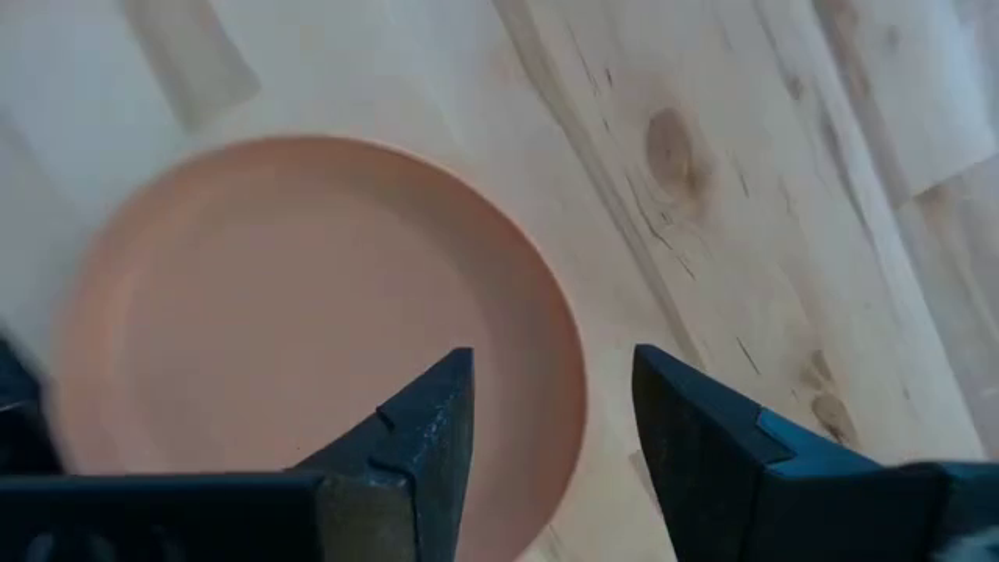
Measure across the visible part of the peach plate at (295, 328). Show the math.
Actual span: about 18.3 cm
Edge pixels: (81, 275), (586, 392)
Span in the image = sqrt((586 - 81)^2 + (392 - 275)^2) = 518 px
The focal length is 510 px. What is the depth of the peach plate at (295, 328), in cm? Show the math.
Distance from the camera = focal length * actual span / span in the image = 510 * 18.3 / 518 = 18.0 cm
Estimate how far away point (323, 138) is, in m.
0.168
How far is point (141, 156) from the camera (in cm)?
17.9
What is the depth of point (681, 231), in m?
0.189
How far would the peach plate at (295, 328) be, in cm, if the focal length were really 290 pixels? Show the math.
Distance from the camera = focal length * actual span / span in the image = 290 * 18.3 / 518 = 10.2 cm
